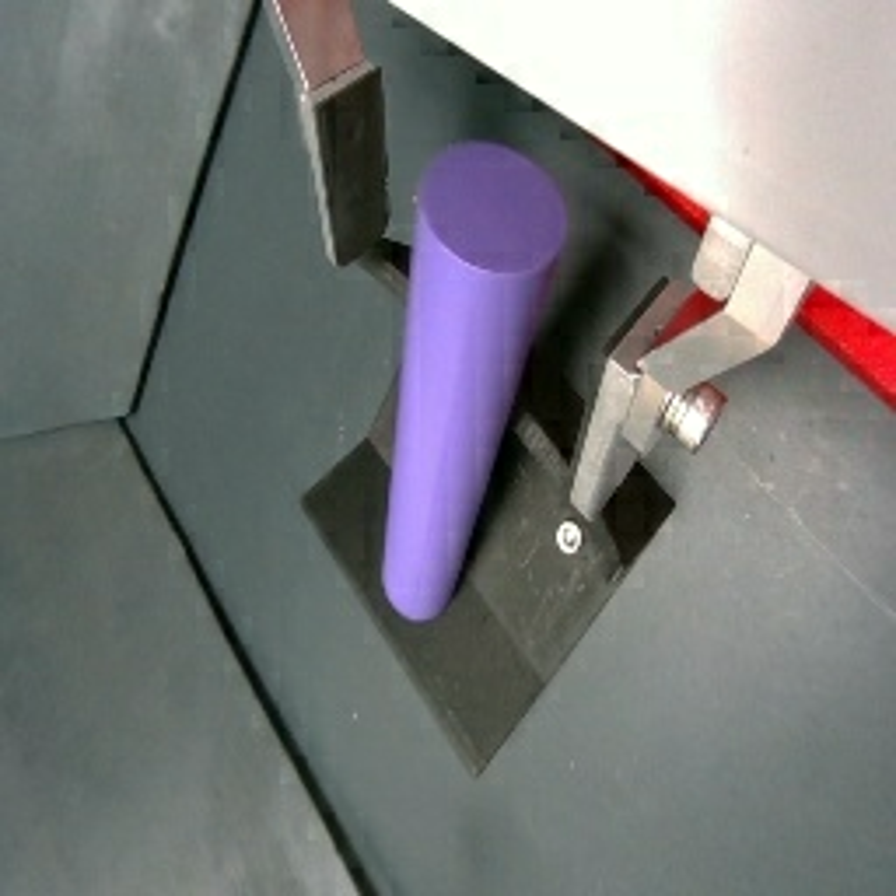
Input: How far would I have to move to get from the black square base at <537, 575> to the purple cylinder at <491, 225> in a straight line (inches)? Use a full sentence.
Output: The purple cylinder at <491, 225> lies at a distance from the black square base at <537, 575> of about 5.4 in.
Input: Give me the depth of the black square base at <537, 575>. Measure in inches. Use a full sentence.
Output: The z-distance from the camera to the black square base at <537, 575> is 8.9 in.
